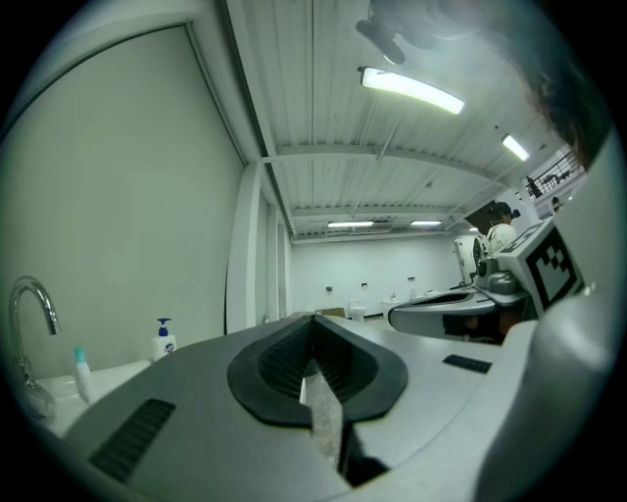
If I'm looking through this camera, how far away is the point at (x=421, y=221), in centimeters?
About 338.3 cm from the camera.
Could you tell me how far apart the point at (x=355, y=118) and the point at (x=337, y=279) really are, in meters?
Roughly 3.646 m in a straight line.
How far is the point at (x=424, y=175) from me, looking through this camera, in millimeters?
That's 2194 mm.
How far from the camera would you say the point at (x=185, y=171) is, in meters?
Looks like 0.665 m.
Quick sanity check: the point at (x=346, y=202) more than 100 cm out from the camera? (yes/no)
yes
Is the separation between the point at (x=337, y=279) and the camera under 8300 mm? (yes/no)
yes
